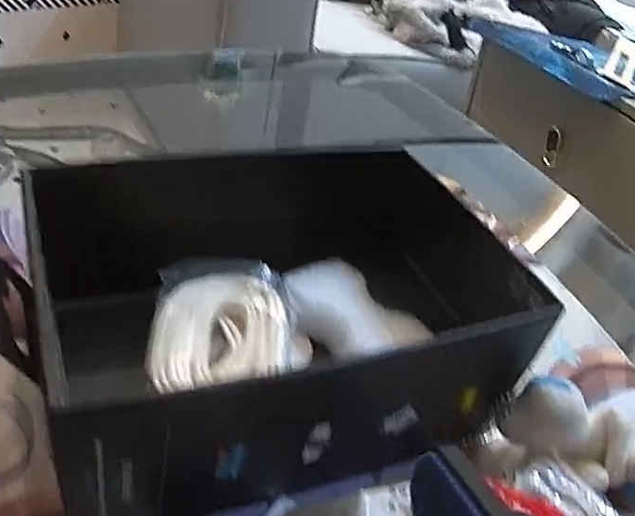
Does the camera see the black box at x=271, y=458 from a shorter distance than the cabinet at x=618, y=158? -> yes
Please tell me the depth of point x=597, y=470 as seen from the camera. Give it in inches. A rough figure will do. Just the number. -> 8
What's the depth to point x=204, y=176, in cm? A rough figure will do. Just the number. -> 24
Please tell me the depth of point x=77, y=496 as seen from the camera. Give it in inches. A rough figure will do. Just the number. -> 6
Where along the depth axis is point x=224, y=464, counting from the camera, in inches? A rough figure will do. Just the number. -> 6
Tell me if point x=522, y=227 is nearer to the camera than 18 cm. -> no
